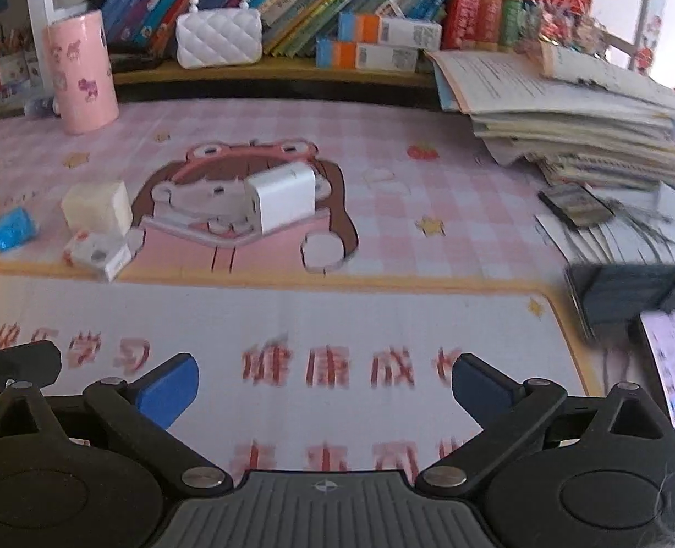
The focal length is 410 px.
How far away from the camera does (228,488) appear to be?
0.055m

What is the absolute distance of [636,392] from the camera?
0.074 m

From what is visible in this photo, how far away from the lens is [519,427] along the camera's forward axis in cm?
7.1

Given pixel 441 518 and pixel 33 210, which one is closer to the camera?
pixel 441 518

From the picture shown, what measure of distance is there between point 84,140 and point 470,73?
0.478 m

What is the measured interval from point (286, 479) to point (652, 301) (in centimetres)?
32.3

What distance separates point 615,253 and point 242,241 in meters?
0.336

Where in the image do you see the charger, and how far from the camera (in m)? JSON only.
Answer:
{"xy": [283, 196], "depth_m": 0.304}

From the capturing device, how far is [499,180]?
40.7cm

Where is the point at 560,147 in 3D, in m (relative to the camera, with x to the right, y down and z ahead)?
(0.242, -0.135, 0.383)

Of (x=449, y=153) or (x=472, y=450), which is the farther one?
(x=449, y=153)

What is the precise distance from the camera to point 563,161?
1.277ft

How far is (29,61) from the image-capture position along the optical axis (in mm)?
588

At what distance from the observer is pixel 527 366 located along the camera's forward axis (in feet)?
0.790

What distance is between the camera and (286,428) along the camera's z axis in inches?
8.16

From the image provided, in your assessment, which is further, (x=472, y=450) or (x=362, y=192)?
(x=362, y=192)

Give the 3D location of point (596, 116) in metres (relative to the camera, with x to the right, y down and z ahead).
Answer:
(0.275, -0.164, 0.348)

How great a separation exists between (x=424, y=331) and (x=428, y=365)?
2.7 cm
